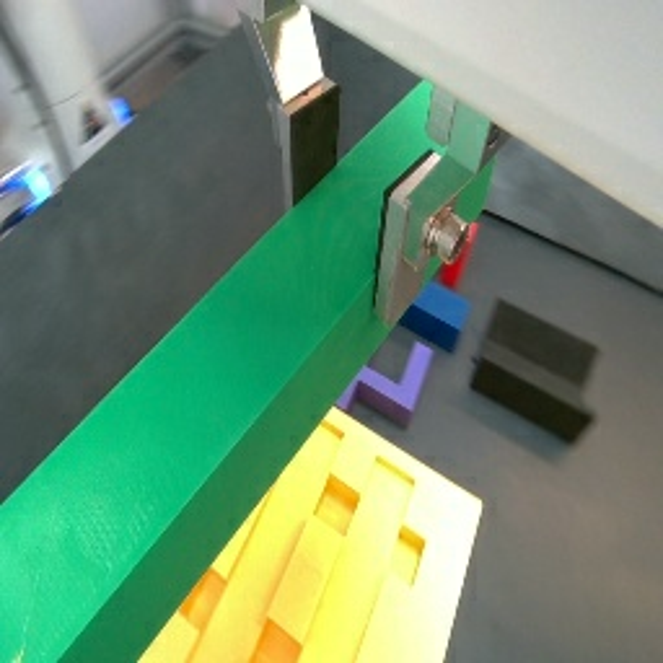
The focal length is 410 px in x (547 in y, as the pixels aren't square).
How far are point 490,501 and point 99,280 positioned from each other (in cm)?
43.0

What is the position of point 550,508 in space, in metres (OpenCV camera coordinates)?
(0.232, 0.134, 0.411)

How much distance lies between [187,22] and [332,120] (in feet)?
2.909

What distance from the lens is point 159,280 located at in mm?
441

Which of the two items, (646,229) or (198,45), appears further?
(198,45)

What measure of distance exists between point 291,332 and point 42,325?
1.129ft

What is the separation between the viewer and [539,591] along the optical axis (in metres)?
0.376

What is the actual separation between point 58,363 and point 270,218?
0.283 metres

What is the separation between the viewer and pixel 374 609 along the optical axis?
0.321m

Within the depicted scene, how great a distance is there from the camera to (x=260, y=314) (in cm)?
13.2

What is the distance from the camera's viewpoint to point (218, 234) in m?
0.494

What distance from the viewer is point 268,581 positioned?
1.114ft

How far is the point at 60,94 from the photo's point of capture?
486 mm

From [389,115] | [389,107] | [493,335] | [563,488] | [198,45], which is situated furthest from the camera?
[198,45]

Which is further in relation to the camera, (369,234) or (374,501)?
(374,501)

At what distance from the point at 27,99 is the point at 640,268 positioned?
0.797m

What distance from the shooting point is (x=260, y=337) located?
0.128m

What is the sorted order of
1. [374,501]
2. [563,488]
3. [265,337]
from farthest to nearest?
1. [563,488]
2. [374,501]
3. [265,337]

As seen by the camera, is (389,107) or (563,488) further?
(389,107)

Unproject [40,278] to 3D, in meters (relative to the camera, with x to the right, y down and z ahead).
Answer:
(-0.261, -0.039, 0.370)

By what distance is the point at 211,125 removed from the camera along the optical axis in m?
0.495

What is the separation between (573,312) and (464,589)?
31.6 centimetres

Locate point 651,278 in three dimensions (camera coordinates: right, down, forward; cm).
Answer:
(44.0, -5.7, 54.0)
